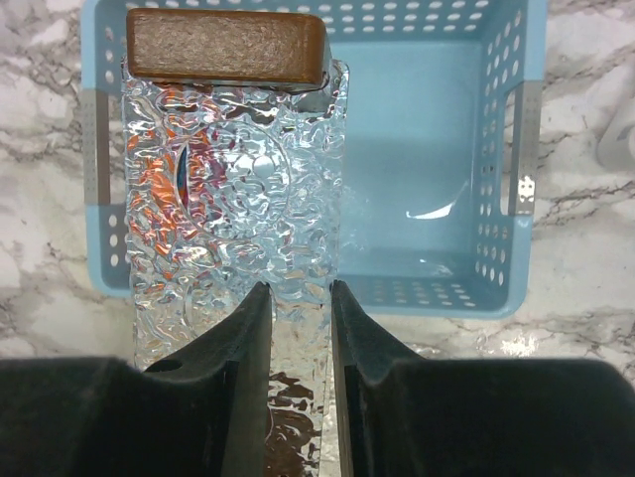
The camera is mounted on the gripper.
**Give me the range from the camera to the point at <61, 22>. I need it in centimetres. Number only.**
35.0

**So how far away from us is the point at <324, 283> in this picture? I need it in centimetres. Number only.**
14.0

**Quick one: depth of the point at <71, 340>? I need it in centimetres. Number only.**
37.8

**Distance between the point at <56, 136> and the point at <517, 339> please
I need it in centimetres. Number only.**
45.2

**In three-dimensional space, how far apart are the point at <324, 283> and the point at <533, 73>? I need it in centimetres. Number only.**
18.9

